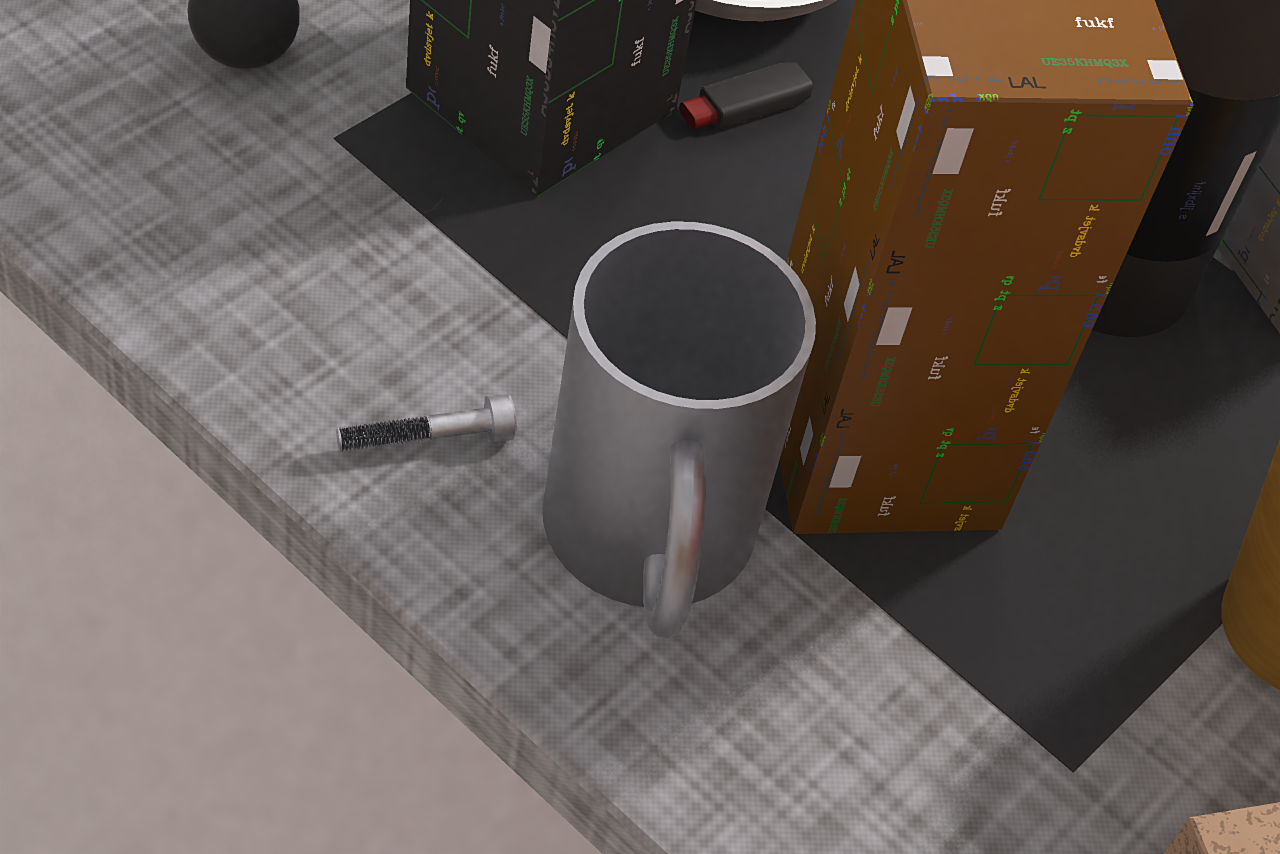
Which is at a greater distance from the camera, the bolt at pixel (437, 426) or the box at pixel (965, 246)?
The bolt
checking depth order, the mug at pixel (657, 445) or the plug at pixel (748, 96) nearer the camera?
The mug
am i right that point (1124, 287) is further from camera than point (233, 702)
Nope
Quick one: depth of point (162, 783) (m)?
1.59 m
